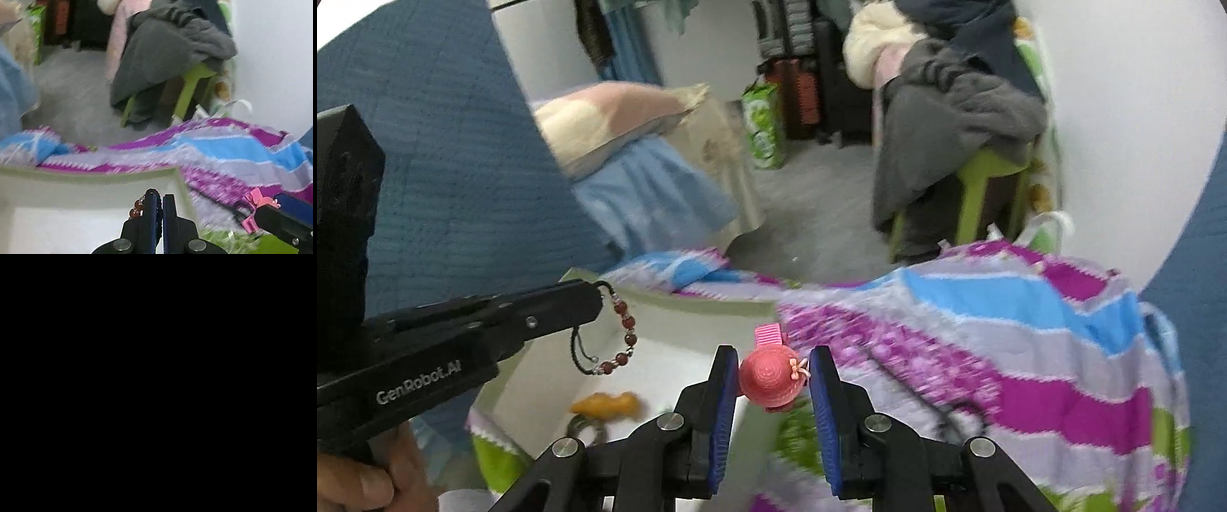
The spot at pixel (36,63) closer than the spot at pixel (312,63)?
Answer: Nope.
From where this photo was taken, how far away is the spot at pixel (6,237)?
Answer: 229 millimetres.
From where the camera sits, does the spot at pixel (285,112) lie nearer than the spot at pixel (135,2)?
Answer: Yep.
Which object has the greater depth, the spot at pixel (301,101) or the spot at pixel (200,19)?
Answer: The spot at pixel (200,19).
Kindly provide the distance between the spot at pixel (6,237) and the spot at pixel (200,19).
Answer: 832 millimetres.
